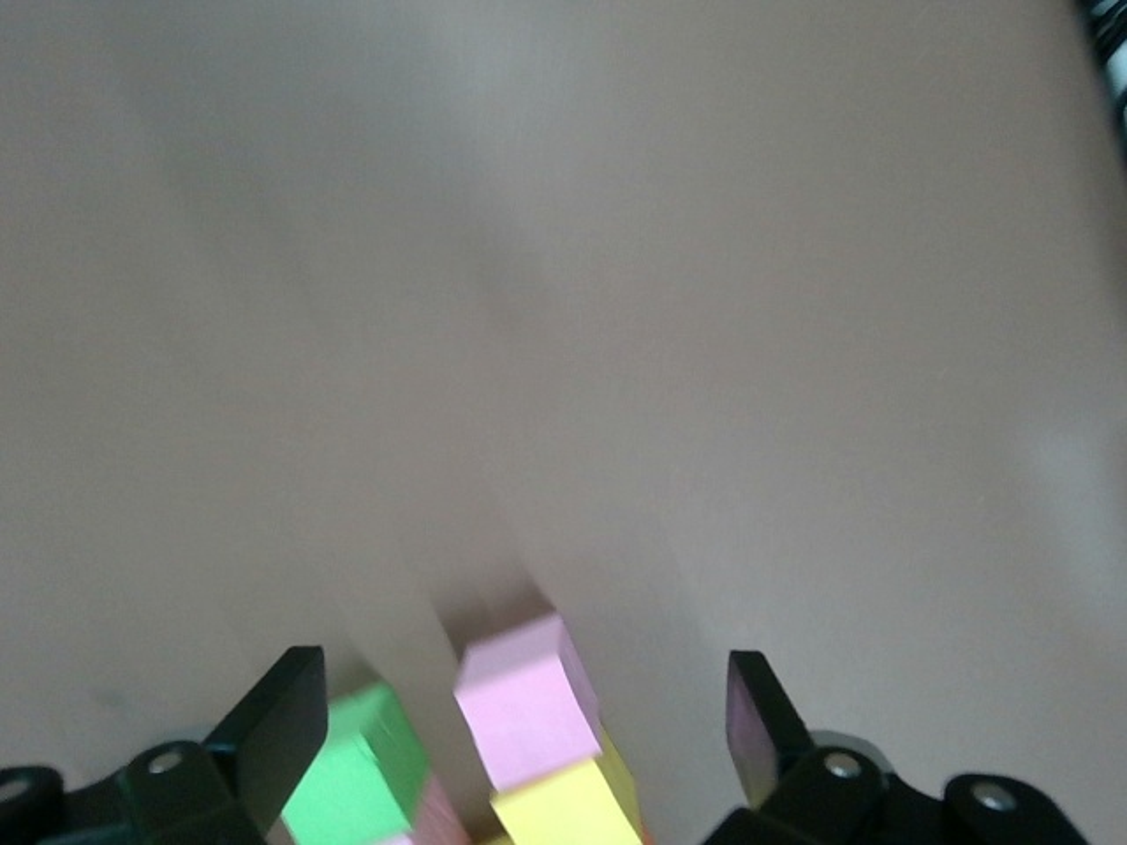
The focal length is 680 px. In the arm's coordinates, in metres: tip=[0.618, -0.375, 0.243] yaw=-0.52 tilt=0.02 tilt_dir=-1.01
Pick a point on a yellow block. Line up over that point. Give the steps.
Yellow block: at (585, 805)
Going straight down, the gripper lands at: (544, 493)
Gap right in the picture ~ 0.019 m
Gap up in the picture ~ -0.154 m
Picture right, in the arm's axes = (cos(yaw), sin(yaw)) = (cos(-0.52), sin(-0.52)) = (0.868, -0.497)
Picture up, in the arm's axes = (-sin(yaw), cos(yaw)) = (0.497, 0.868)
Move = gap right * picture right + gap up * picture up = 0.019 * (0.868, -0.497) + (-0.154) * (0.497, 0.868) = (-0.060, -0.143) m
Goal = tip + move = (0.618, -0.375) + (-0.060, -0.143) = (0.558, -0.518) m
Distance to move = sqrt((-0.060)**2 + (-0.143)**2) = 0.155 m
Lined up before the move (within 0.02 m)? 0.155 >= 0.02, so no
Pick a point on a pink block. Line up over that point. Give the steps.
Pink block: at (525, 696)
Going straight down, the gripper lands at: (544, 493)
Gap right in the picture ~ -0.011 m
Gap up in the picture ~ -0.094 m
Picture right, in the arm's axes = (cos(yaw), sin(yaw)) = (cos(-0.52), sin(-0.52)) = (0.868, -0.497)
Picture up, in the arm's axes = (-sin(yaw), cos(yaw)) = (0.497, 0.868)
Move = gap right * picture right + gap up * picture up = -0.011 * (0.868, -0.497) + (-0.094) * (0.497, 0.868) = (-0.056, -0.076) m
Goal = tip + move = (0.618, -0.375) + (-0.056, -0.076) = (0.562, -0.451) m
Distance to move = sqrt((-0.056)**2 + (-0.076)**2) = 0.094 m
Lined up before the move (within 0.02 m)? 0.094 >= 0.02, so no
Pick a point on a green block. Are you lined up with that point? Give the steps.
Green block: at (358, 796)
Going straight down, the gripper lands at: (544, 493)
Gap right in the picture ~ -0.103 m
Gap up in the picture ~ -0.152 m
Picture right, in the arm's axes = (cos(yaw), sin(yaw)) = (cos(-0.52), sin(-0.52)) = (0.868, -0.497)
Picture up, in the arm's axes = (-sin(yaw), cos(yaw)) = (0.497, 0.868)
Move = gap right * picture right + gap up * picture up = -0.103 * (0.868, -0.497) + (-0.152) * (0.497, 0.868) = (-0.165, -0.081) m
Goal = tip + move = (0.618, -0.375) + (-0.165, -0.081) = (0.453, -0.456) m
Distance to move = sqrt((-0.165)**2 + (-0.081)**2) = 0.184 m
Lined up (within 0.02 m)? 0.184 >= 0.02, so no
